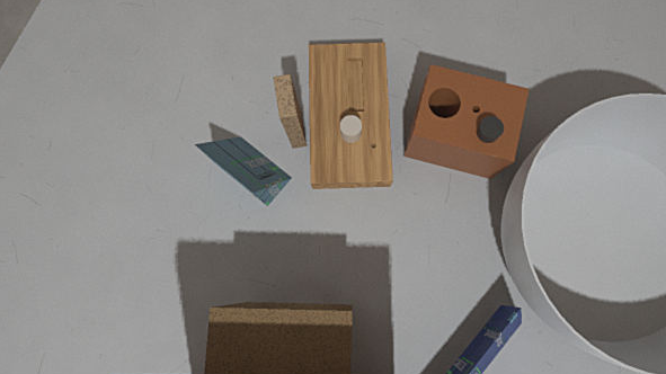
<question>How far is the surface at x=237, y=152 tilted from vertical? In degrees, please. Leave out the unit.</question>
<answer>29</answer>
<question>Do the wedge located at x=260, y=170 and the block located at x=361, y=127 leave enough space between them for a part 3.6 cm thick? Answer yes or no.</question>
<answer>No</answer>
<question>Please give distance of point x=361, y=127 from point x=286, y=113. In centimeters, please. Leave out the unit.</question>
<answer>6.8</answer>
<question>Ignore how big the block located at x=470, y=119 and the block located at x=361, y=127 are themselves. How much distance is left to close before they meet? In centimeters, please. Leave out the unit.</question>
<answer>1.3</answer>
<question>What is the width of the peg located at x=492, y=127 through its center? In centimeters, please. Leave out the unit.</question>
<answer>1.8</answer>
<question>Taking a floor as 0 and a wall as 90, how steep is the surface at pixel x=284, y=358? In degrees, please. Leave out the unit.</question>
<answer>0</answer>
